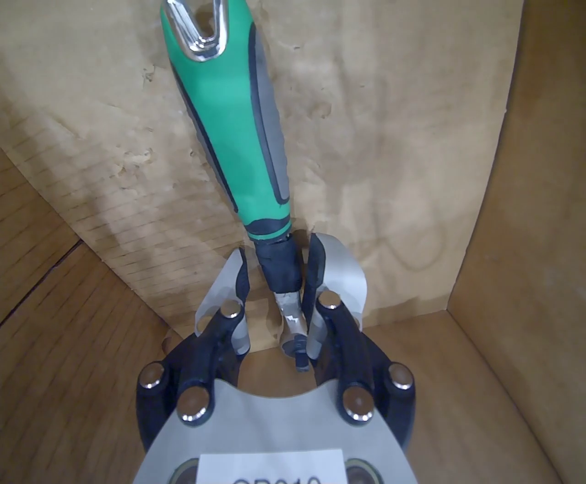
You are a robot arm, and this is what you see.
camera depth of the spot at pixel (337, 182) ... 11cm
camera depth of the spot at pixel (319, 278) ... 9cm
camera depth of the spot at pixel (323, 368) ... 8cm
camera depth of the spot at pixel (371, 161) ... 11cm
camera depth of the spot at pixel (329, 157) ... 10cm
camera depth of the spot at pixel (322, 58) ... 8cm
